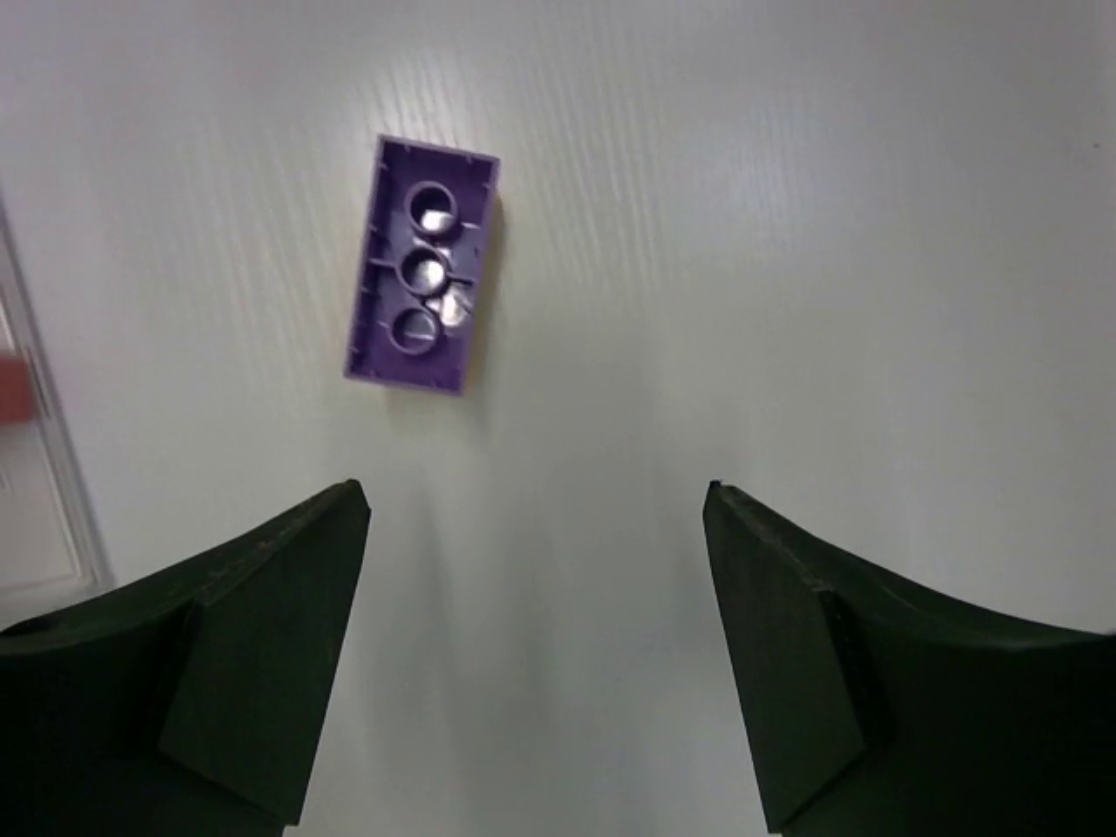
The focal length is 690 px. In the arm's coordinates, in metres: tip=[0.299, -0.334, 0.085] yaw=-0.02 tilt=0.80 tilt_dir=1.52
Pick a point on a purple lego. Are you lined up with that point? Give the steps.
Purple lego: pixel (431, 204)
Going straight down, the gripper lands at: (536, 457)
Gap right in the image ≈ -0.026 m
Gap up in the image ≈ 0.073 m
Image right, in the arm's axes = (cos(yaw), sin(yaw)) = (cos(-0.02), sin(-0.02)) = (1.000, -0.020)
Image up, in the arm's axes = (-sin(yaw), cos(yaw)) = (0.020, 1.000)
Move = gap right × image right + gap up × image up = -0.026 × (1.000, -0.020) + 0.073 × (0.020, 1.000) = (-0.025, 0.074) m
Target = tip + move = (0.299, -0.334) + (-0.025, 0.074) = (0.274, -0.260) m
Distance to move = √((-0.025)² + 0.074²) = 0.078 m
Lined up (within 0.02 m)? 0.078 ≥ 0.02, so no
